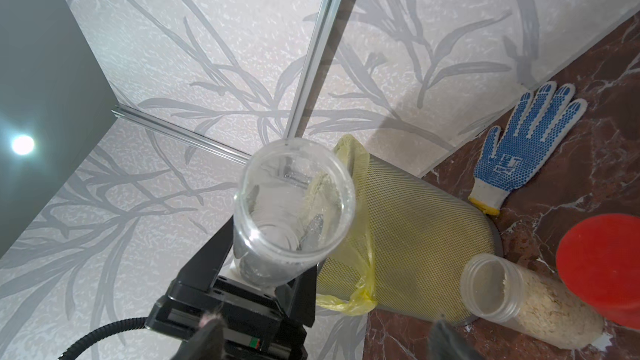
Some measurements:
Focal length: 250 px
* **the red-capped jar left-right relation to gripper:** right
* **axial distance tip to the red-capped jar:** 0.074 metres
